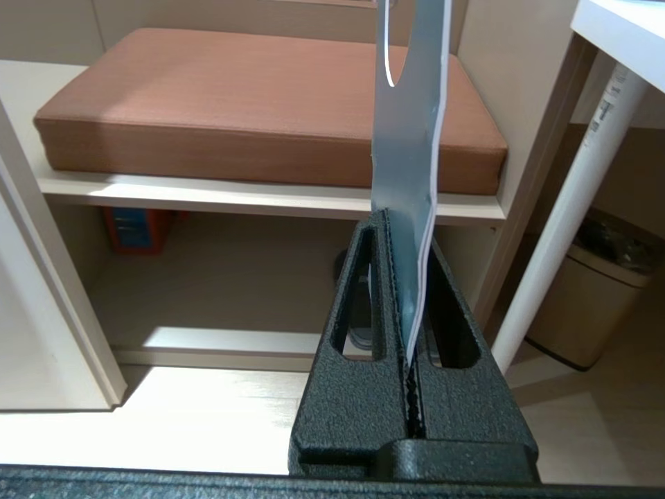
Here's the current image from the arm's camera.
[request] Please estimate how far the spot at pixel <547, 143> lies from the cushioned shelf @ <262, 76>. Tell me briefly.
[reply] Roughly 48.1 cm in a straight line.
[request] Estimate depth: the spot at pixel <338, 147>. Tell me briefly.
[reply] Maybe 65.8 cm.
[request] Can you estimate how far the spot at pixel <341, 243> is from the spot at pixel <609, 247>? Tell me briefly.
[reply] Approximately 58.6 cm.
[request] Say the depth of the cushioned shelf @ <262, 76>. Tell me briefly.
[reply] Depth: 78.3 cm.
